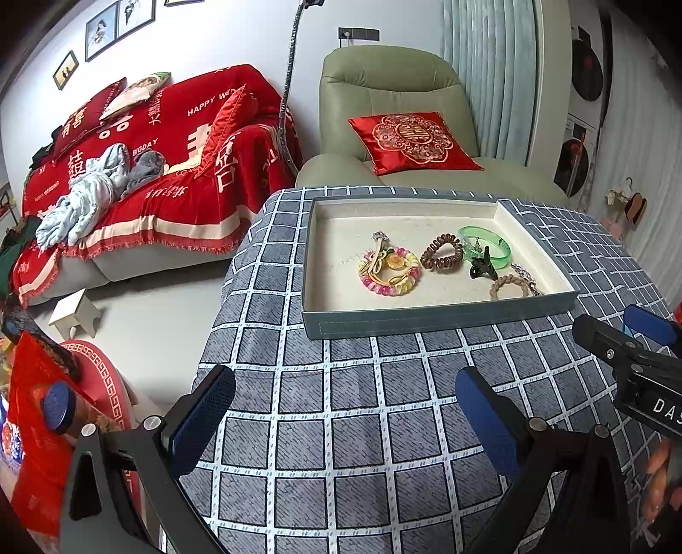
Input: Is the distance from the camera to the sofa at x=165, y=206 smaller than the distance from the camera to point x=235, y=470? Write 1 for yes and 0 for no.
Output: 0
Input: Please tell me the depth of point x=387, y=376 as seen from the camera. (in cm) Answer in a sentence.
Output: The depth is 19.0 cm.
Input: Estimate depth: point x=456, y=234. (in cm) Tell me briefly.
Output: Approximately 32.8 cm.
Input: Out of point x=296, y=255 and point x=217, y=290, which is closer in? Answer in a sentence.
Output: Point x=296, y=255 is nearer.
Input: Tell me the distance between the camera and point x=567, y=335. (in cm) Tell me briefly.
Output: Maybe 19.9 cm.
